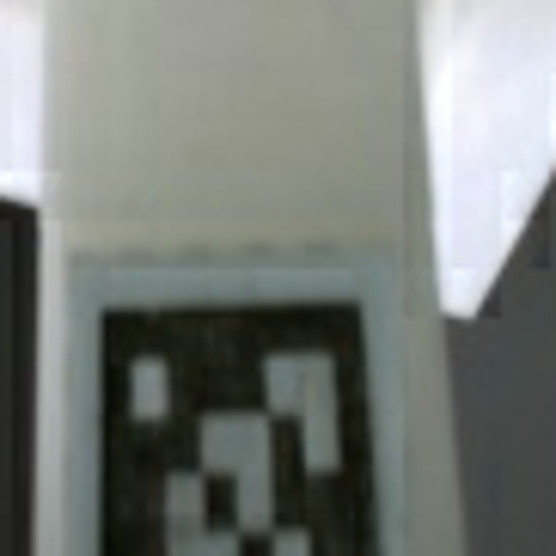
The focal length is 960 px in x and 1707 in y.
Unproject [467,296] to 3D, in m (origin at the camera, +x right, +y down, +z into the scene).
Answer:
(0.028, 0.002, 0.150)

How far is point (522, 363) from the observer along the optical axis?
0.675ft

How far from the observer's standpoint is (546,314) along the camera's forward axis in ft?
0.652

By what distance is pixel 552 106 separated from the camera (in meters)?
0.133

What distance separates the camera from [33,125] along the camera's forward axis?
0.421 ft

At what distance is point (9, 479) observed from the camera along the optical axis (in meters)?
0.214

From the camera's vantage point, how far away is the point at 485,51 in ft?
0.419

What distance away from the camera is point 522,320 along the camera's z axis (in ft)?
0.654

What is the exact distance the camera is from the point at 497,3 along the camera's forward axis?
0.124 m

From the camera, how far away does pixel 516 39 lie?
0.416ft
